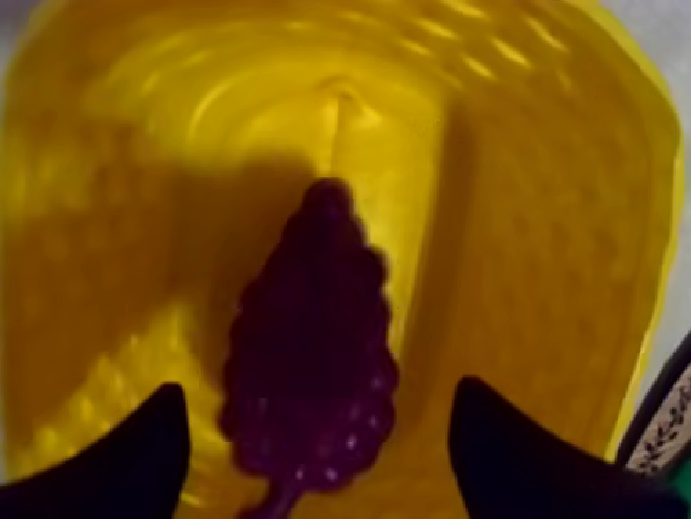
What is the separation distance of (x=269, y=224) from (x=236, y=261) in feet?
0.07

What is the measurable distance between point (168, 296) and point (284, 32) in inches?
4.77

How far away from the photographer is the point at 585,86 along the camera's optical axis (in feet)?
0.52

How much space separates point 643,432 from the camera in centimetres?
27.6

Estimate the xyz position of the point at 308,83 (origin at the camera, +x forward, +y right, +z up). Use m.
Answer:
(0.212, -0.015, 0.073)

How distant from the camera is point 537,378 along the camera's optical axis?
0.651 ft

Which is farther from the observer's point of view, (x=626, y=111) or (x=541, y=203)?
(x=541, y=203)

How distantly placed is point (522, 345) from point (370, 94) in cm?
12.2

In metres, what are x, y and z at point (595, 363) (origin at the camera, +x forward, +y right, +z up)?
(0.171, 0.089, -0.036)

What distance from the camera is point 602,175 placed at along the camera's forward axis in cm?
16.7

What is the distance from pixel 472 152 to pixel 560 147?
0.05 m

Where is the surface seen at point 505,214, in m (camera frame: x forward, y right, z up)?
(0.220, 0.068, 0.019)

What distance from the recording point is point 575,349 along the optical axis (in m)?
0.18

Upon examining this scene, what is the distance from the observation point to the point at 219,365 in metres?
0.24

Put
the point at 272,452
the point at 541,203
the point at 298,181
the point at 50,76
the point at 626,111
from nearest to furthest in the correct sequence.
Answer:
the point at 50,76, the point at 626,111, the point at 272,452, the point at 541,203, the point at 298,181

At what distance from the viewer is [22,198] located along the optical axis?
0.12 m

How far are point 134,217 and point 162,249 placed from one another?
30mm

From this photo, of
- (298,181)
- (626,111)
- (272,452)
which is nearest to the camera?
(626,111)

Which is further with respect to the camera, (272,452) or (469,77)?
(469,77)

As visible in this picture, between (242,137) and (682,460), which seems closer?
(242,137)

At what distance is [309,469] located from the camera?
6.94 inches

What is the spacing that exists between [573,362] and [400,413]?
105 millimetres

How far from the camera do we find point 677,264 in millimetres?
264
